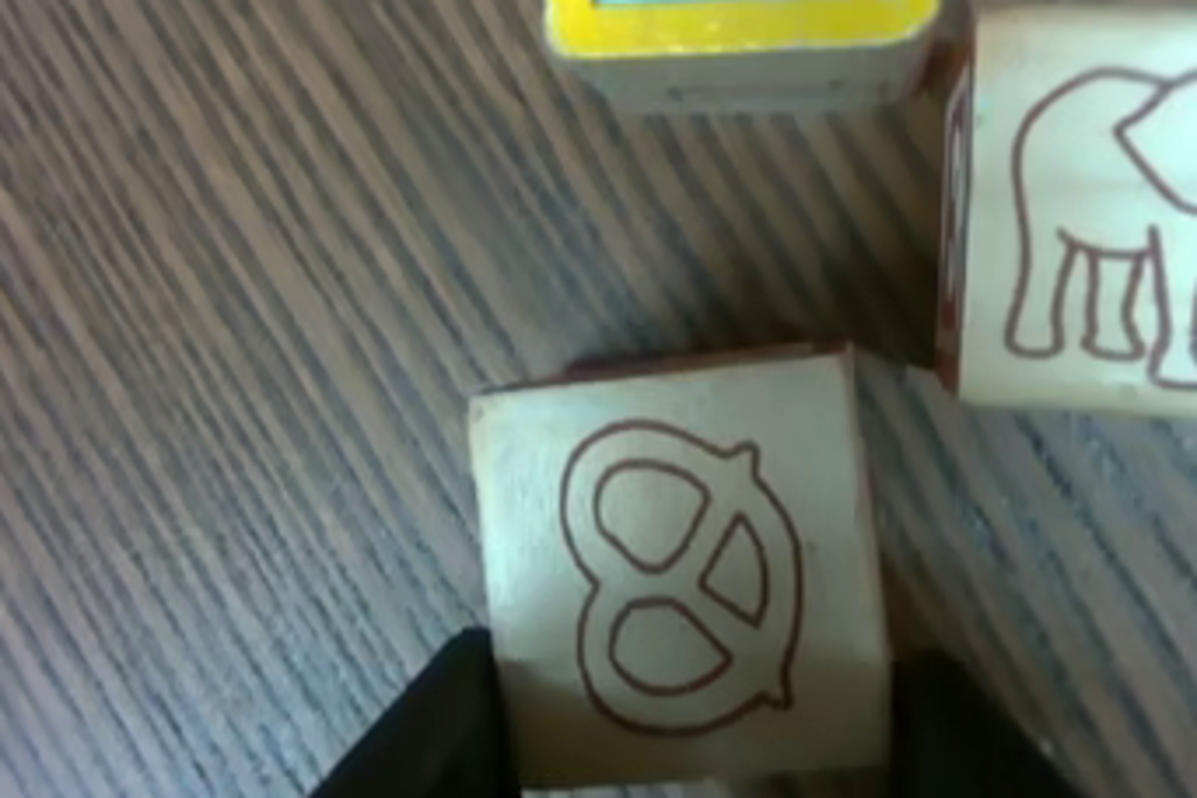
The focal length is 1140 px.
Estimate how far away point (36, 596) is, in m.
0.121
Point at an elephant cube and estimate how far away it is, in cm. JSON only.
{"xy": [1174, 141], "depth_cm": 8.0}
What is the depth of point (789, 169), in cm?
11.3
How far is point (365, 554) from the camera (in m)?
0.117
